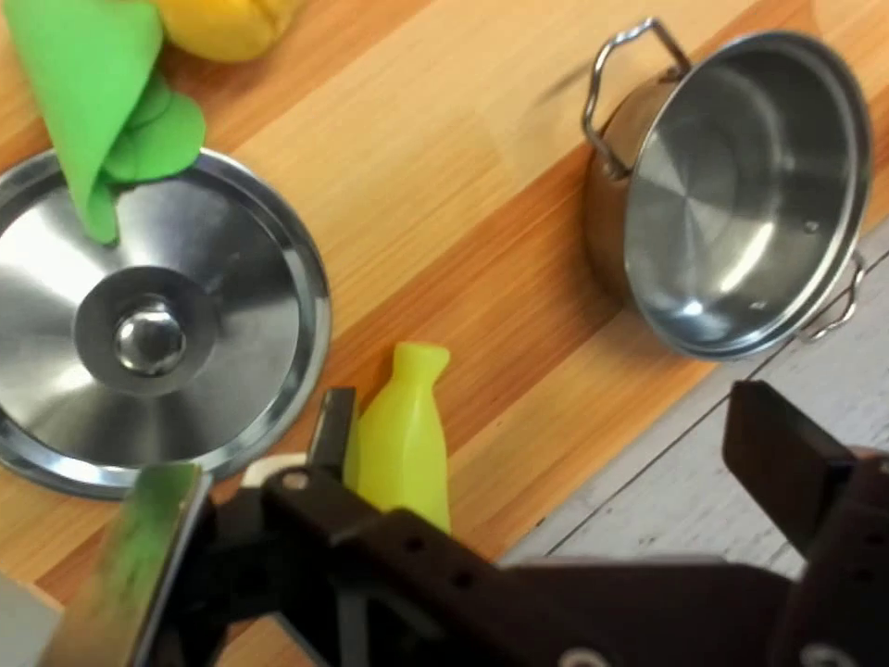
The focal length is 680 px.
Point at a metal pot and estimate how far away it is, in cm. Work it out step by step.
Pixel: (729, 174)
Opposite edges: (587, 183), (866, 200)
Size in the image = √((866 - 587)² + (200 - 183)²) = 280 px
True size ≈ 9.2 cm
Depth = focal length · true size / size in the image = 680 · 9.2 / 280 = 22.3 cm
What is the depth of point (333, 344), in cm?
19.9
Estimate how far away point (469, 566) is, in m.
0.089
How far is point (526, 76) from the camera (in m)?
0.195
